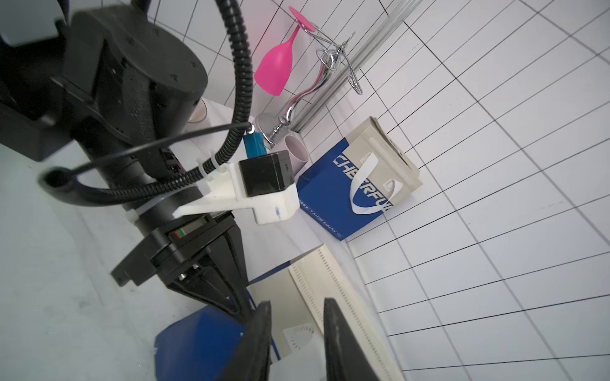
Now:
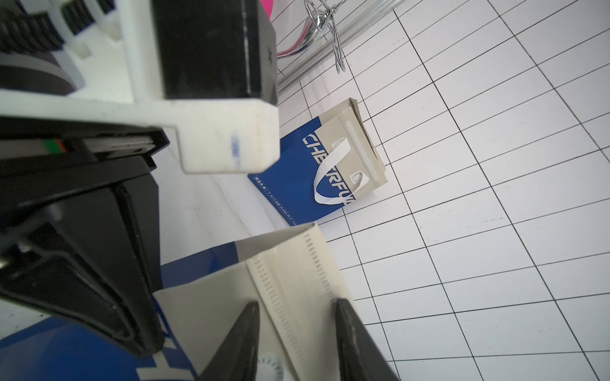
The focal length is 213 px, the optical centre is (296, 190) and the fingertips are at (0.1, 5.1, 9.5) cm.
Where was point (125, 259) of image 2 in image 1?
[233, 269]
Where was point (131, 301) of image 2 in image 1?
[238, 290]
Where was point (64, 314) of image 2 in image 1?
[207, 301]
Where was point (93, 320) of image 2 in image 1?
[219, 303]
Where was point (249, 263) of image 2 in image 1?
[290, 268]
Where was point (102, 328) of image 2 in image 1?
[223, 307]
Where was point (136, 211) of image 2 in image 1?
[233, 244]
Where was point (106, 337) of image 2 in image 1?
[225, 313]
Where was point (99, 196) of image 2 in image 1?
[220, 239]
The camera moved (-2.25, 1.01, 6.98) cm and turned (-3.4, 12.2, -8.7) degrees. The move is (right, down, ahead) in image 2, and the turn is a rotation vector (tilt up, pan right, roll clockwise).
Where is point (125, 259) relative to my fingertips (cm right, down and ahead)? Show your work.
In image 1: (233, 269)
Lens distortion: small
Without the rotation = (233, 269) rotated by (3.4, -12.2, 8.7) degrees = (170, 247)
Parallax in x = 170 - 125 = 45 px
Pixels from centre = 170 - 296 = -126 px
Depth = (focal length × move right - pixels from centre × move ahead) / parallax = (213 × (-2.25) - (-126) × 6.98) / 45 = (-479.25 - (-879.48)) / 45 = 400.23 / 45 = 8.9 cm
Right of the camera ≈ -7.1 cm
Down from the camera ≈ 2.7 cm
Offset = (right, down, depth) - fingertips = (-7.1, 2.7, 8.9) - (0.1, 5.1, 9.5) = (-7.2, -2.4, -0.6) cm
Between the fingers? no
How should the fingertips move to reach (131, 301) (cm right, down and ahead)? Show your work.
In image 1: (238, 290)
Lens distortion: small
Without the rotation = (238, 290) rotated by (3.4, -12.2, 8.7) degrees = (173, 269)
Parallax in x = 173 - 131 = 42 px
Pixels from centre = 173 - 296 = -123 px
Depth = (focal length × move right - pixels from centre × move ahead) / parallax = (213 × (-2.25) - (-123) × 6.98) / 42 = (-479.25 - (-858.54)) / 42 = 379.29 / 42 = 9.0 cm
Right of the camera ≈ -7.0 cm
Down from the camera ≈ 4.4 cm
Offset = (right, down, depth) - fingertips = (-7.0, 4.4, 9.0) - (0.1, 5.1, 9.5) = (-7.1, -0.7, -0.5) cm
Between the fingers? no
